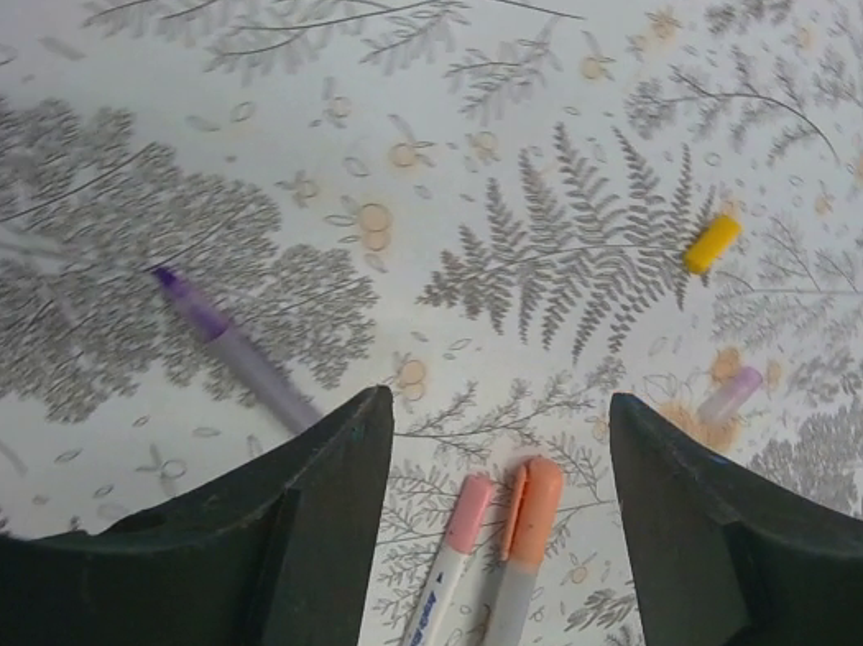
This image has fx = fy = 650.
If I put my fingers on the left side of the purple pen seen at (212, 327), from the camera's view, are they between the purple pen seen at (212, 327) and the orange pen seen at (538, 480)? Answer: no
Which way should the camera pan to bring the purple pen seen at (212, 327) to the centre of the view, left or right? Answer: left
